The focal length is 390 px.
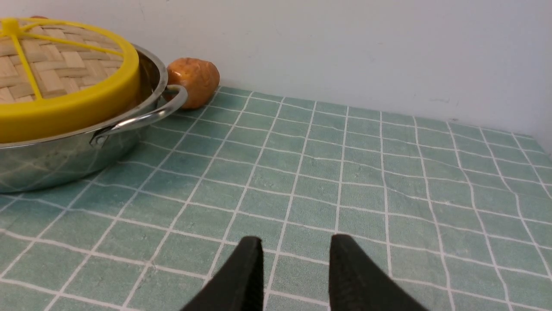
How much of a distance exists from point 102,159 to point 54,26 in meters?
0.19

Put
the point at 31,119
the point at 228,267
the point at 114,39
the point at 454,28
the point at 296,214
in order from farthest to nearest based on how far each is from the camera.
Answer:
the point at 454,28 > the point at 114,39 > the point at 296,214 > the point at 31,119 > the point at 228,267

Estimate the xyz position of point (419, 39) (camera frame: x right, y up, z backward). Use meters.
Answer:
(0.184, 0.166, -0.532)

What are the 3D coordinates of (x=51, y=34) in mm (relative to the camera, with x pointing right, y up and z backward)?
(-258, 142, -436)

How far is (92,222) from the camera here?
13.68 inches

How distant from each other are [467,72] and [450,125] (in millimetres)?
79

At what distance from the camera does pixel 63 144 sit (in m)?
0.33

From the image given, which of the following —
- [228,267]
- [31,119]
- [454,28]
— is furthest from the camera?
[454,28]

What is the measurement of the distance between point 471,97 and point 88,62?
1.648ft

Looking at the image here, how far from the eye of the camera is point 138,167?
1.371 ft

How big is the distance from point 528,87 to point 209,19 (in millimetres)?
458

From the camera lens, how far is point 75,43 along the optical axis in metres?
0.43

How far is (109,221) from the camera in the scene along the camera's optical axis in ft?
1.15

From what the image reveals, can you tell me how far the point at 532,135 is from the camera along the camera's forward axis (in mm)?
592

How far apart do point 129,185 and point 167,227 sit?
0.07 metres

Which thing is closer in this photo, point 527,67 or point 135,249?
point 135,249

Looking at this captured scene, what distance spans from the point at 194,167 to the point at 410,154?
272 mm

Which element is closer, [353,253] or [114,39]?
[353,253]

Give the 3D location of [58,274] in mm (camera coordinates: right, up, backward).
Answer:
(-172, -86, -300)

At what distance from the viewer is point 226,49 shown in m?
0.58

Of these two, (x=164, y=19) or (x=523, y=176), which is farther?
(x=164, y=19)

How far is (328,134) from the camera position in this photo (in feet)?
1.73

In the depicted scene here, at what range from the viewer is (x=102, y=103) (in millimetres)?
369
